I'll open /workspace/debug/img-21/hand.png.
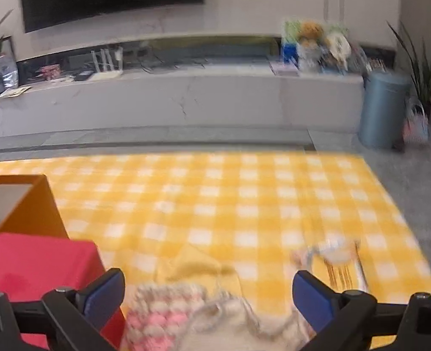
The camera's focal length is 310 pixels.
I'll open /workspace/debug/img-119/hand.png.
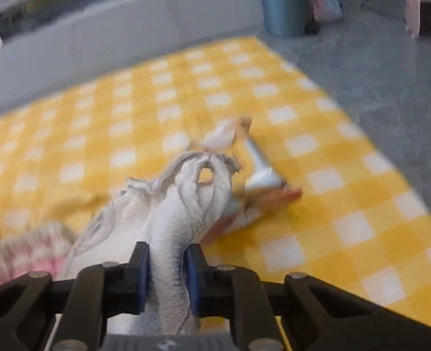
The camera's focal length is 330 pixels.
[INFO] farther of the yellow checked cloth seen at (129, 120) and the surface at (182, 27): The surface at (182, 27).
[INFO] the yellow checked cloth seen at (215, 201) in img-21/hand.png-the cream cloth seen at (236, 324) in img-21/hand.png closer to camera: The cream cloth.
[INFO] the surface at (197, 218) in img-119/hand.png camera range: 0.150 m.
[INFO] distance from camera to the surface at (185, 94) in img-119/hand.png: 0.426 m.
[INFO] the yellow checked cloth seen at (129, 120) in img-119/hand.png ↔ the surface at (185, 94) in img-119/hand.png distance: 0.081 m.
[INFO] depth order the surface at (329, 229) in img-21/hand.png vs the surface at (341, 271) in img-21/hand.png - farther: The surface at (329, 229) in img-21/hand.png.
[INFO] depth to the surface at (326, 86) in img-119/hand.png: 1.159 m.
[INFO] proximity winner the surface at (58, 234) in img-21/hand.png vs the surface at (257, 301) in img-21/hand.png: The surface at (257, 301) in img-21/hand.png.
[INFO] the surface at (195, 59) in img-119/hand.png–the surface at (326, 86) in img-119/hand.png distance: 0.803 m.
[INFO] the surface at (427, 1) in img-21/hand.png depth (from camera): 1.491 m.
